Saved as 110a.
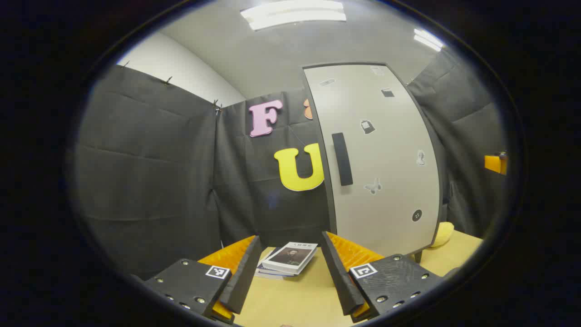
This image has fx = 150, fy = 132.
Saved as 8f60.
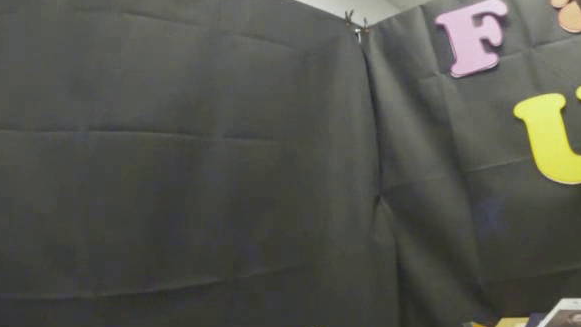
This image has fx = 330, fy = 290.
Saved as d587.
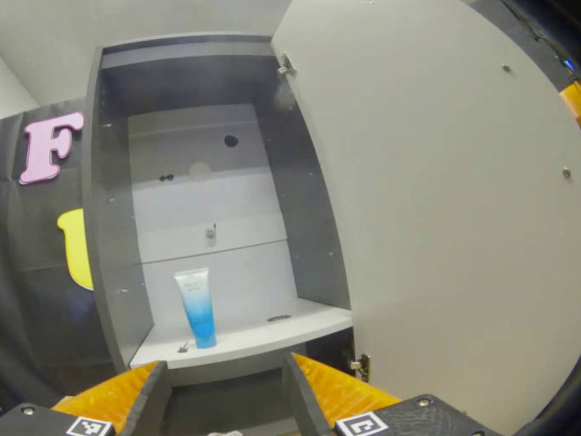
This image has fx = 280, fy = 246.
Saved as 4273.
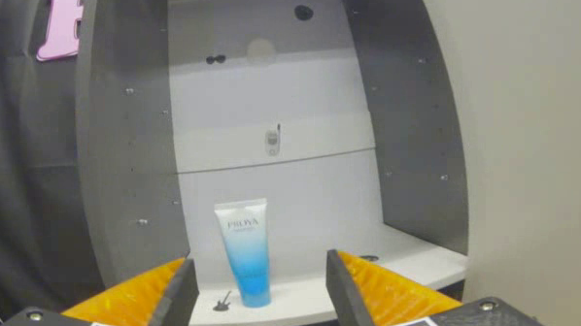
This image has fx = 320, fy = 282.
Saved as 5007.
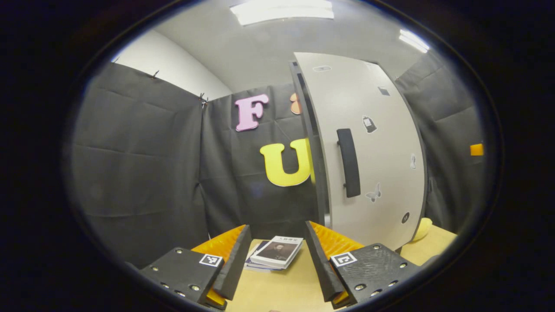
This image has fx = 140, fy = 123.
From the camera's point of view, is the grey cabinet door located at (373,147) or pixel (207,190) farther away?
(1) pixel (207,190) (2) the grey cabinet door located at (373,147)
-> (1)
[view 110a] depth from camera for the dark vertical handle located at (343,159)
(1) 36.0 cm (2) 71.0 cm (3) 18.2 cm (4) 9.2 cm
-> (1)
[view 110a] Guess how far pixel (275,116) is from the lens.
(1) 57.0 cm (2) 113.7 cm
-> (2)
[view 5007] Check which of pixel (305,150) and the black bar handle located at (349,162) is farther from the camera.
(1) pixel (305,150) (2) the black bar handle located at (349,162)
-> (1)
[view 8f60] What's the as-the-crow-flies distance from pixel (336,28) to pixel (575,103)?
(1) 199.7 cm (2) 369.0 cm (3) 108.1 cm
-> (3)
